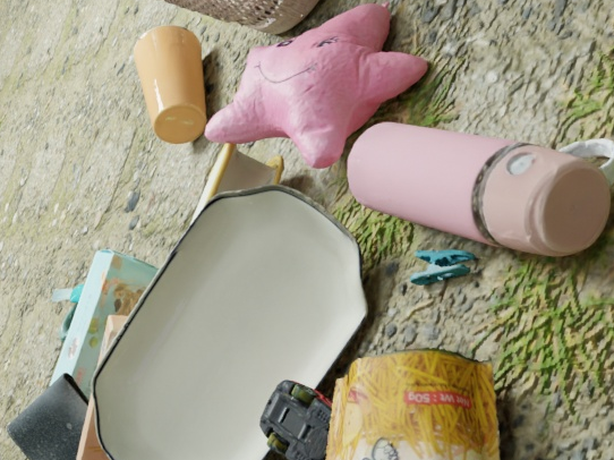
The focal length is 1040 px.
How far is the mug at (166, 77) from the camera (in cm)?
114.7
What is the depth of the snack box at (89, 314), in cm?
106.3
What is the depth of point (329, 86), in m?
0.824
